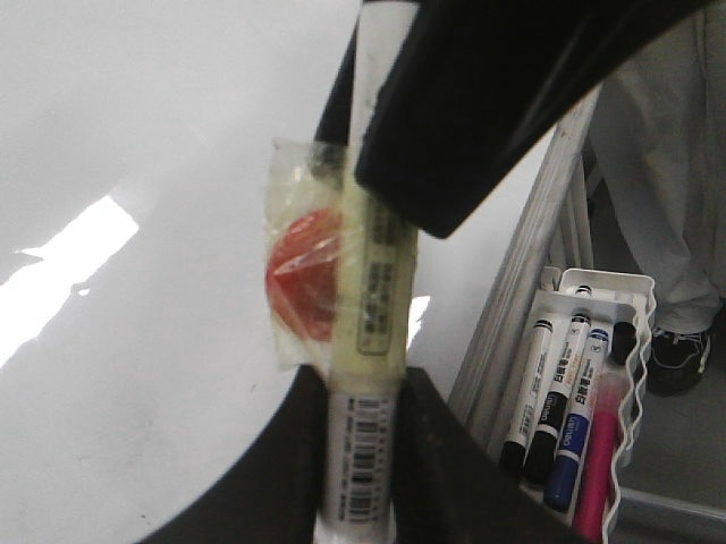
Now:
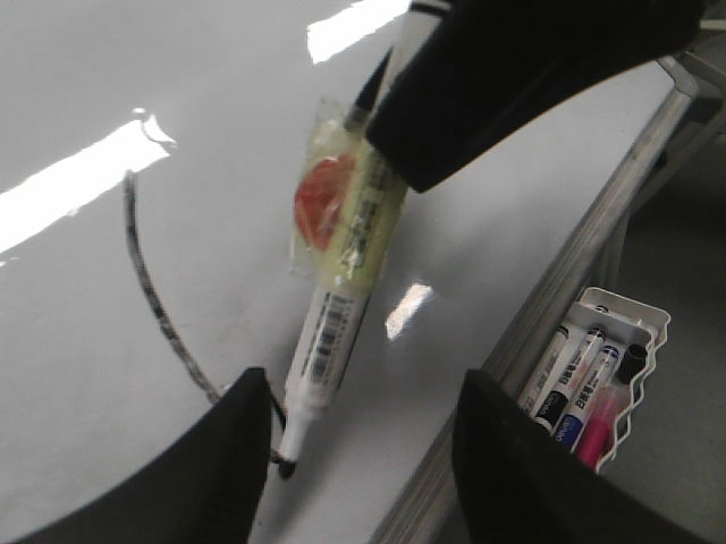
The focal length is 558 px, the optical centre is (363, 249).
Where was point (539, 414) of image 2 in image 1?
[541, 421]
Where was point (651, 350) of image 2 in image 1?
[641, 322]
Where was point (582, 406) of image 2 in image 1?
[583, 401]
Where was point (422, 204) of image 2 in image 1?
hidden
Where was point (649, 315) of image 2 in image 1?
[633, 285]
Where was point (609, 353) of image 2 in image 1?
[598, 336]
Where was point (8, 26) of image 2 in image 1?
out of view
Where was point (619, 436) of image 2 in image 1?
[631, 423]
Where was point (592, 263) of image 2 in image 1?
[543, 257]
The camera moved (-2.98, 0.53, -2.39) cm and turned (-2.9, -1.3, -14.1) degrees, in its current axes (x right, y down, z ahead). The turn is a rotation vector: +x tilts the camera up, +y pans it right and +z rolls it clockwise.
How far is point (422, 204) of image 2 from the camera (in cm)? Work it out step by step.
Same point in image 1: hidden, so can't triangulate
Depth by eye ≈ 28.5 cm
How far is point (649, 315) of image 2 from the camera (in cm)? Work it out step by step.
Same point in image 1: (633, 285)
Lens distortion: small
Without the rotation = (633, 285) rotated by (2.9, 1.3, 14.1) degrees = (634, 324)
Disparity in x = 634 - 649 = -15 px
Pixels from centre = 634 - 363 = 271 px
Depth = (focal length · move right - pixels from centre · move ahead) / disparity = (558 · (-2.98) - 271 · (-2.39)) / (-15) = (-1662.84 - (-647.69)) / (-15) = -1015.15 / (-15) = 67.7 cm
